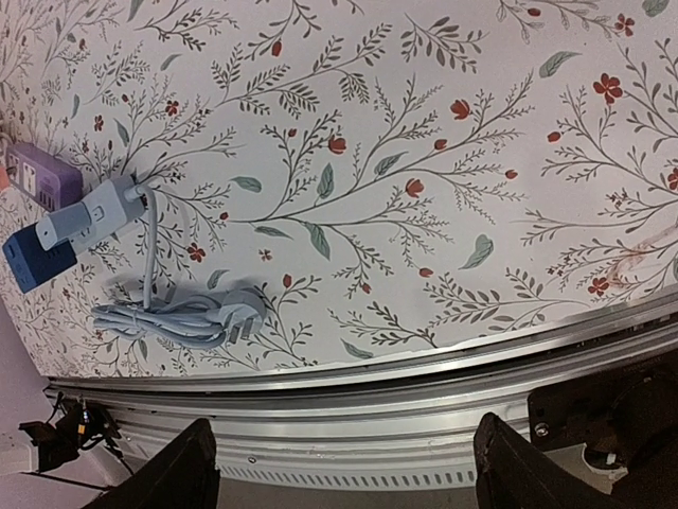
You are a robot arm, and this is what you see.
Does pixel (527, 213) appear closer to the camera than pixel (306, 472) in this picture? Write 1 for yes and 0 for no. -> 1
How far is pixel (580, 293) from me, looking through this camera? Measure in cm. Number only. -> 20.8
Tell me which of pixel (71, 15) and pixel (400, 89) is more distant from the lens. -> pixel (71, 15)
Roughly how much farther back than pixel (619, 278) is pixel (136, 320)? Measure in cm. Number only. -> 10.0
